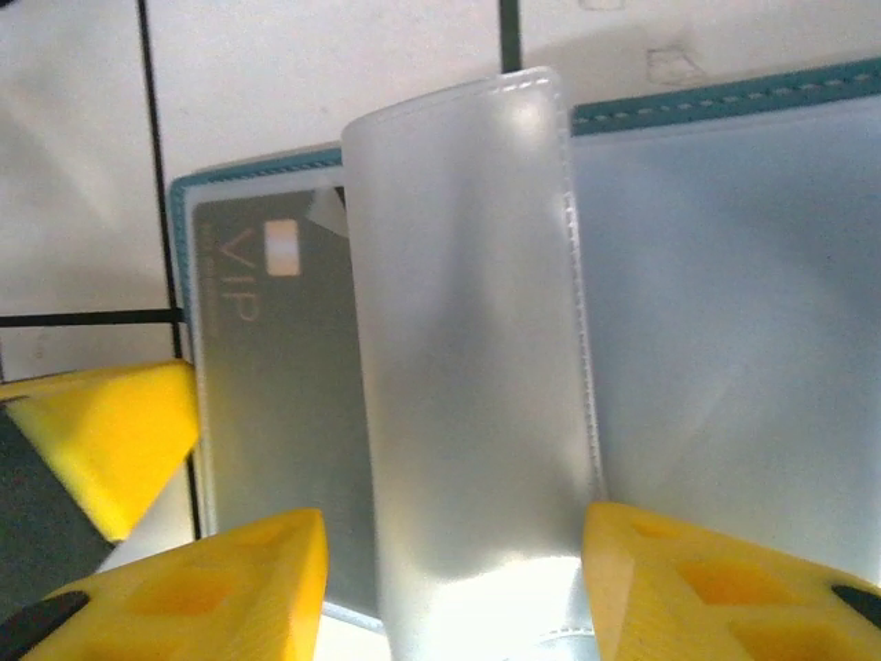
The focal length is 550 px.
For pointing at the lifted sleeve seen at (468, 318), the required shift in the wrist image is up.
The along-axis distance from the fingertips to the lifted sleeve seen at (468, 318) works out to 0.01 meters.
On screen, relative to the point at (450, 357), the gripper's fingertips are lower.
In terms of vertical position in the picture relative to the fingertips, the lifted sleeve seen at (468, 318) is further up.
